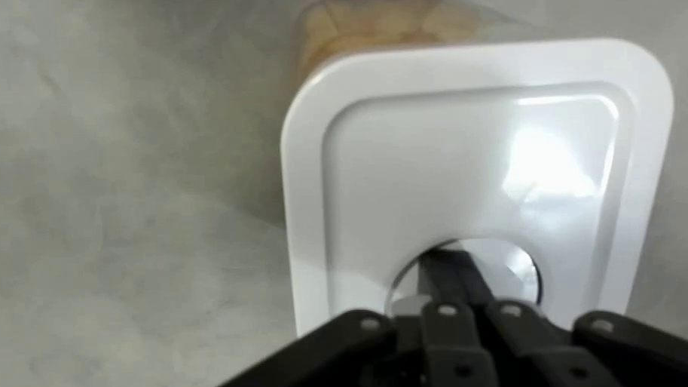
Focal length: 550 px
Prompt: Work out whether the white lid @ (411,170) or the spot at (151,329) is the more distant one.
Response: the spot at (151,329)

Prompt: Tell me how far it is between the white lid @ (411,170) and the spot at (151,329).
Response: 10.8 inches

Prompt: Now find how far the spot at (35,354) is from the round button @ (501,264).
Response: 13.1 inches

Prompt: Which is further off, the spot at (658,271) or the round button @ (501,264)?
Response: the spot at (658,271)

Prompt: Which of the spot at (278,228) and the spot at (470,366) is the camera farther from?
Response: the spot at (278,228)

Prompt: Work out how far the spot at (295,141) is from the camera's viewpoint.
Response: 5.7 inches

